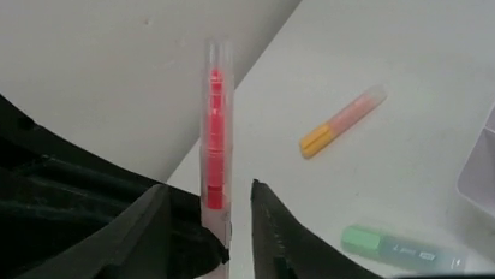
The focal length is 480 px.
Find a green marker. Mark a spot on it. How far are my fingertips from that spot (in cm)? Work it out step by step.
Where the fingertips would meet: at (210, 194), depth ≈ 14.9 cm
Green marker: at (401, 253), depth ≈ 41.8 cm
Ahead = object depth − fingertip depth = 41.8 − 14.9 = 26.9 cm
Right of the fingertips ≈ 16.0 cm
Down from the fingertips ≈ 8.7 cm
Total distance = √(ahead² + right² + down²) = √(26.9² + 16.0² + 8.7²) = 32.5 cm
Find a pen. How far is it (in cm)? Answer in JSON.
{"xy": [218, 82], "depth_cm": 13.1}
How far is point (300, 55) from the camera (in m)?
0.688
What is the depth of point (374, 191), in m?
0.484
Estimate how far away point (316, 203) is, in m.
0.528
